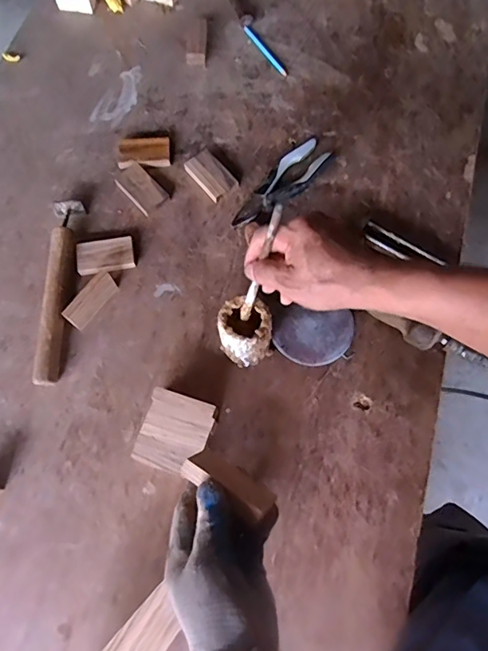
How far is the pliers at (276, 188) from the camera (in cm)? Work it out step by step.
Edges: (315, 136), (241, 226)
Real size across the view ≈ 17.9 cm
Apparent size = √((315 − 241)² + (226 − 136)²) = 117 px
Focal length ≈ 480 px
Depth = focal length × real size ÷ apparent size = 480 × 17.9 ÷ 117 = 73.4 cm
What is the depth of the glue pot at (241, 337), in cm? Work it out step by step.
Edges: (242, 295), (242, 368)
Real size across the view ≈ 9.4 cm
Apparent size = 368 − 295 = 73 px
Depth = focal length × real size ÷ apparent size = 480 × 9.4 ÷ 73 = 61.8 cm
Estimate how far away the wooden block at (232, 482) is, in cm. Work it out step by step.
Edges: (187, 458), (269, 511)
Real size across the view ≈ 8.8 cm
Apparent size = √((269 − 187)² + (511 − 458)²) = 98 px
Depth = focal length × real size ÷ apparent size = 480 × 8.8 ÷ 98 = 43.1 cm
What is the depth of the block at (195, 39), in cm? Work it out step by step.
Edges: (197, 18), (195, 65)
Real size across the view ≈ 8.2 cm
Apparent size = √((197 − 195)² + (65 − 18)²) = 47 px
Depth = focal length × real size ÷ apparent size = 480 × 8.2 ÷ 47 = 83.7 cm
